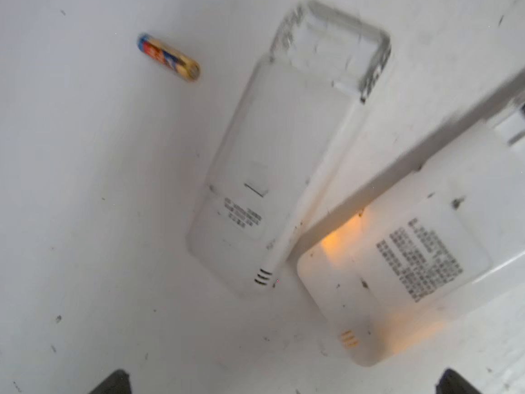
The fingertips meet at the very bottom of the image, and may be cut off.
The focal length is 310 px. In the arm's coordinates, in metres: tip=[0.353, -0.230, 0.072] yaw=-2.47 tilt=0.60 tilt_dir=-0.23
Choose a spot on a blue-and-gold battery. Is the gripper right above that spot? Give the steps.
Blue-and-gold battery: at (172, 58)
Spot straight below the gripper: (327, 317)
Error right in the picture ≈ -0.084 m
Error up in the picture ≈ 0.128 m
Picture right, in the arm's axes = (cos(yaw), sin(yaw)) = (cos(-2.47), sin(-2.47)) = (-0.783, -0.622)
Picture up, in the arm's axes = (-sin(yaw), cos(yaw)) = (0.622, -0.783)
Move = error right × picture right + error up × picture up = -0.084 × (-0.783, -0.622) + 0.128 × (0.622, -0.783) = (0.145, -0.048) m
Goal = tip + move = (0.353, -0.230) + (0.145, -0.048) = (0.498, -0.278) m
Length of the move = √(0.145² + (-0.048)²) = 0.153 m
Lined up (within 0.02 m)? 0.153 ≥ 0.02, so no
